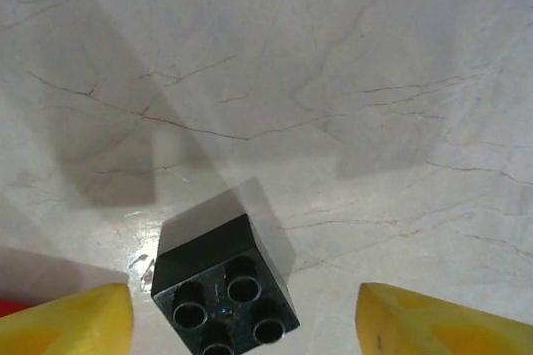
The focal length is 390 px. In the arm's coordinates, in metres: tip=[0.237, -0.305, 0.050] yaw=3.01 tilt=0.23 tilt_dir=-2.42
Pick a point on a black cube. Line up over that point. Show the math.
Black cube: pixel (224, 305)
Where the gripper would land: (236, 278)
Offset right in the picture ≈ -0.004 m
Offset up in the picture ≈ -0.010 m
Picture right, in the arm's axes = (cos(yaw), sin(yaw)) = (cos(3.01), sin(3.01)) = (-0.991, 0.131)
Picture up, in the arm's axes = (-sin(yaw), cos(yaw)) = (-0.131, -0.991)
Move = offset right × picture right + offset up × picture up = -0.004 × (-0.991, 0.131) + (-0.010) × (-0.131, -0.991) = (0.005, 0.009) m
Goal = tip + move = (0.237, -0.305) + (0.005, 0.009) = (0.242, -0.296) m
Length of the move = √(0.005² + 0.009²) = 0.010 m
Already lined up (within 0.02 m)? 0.010 < 0.02, so yes
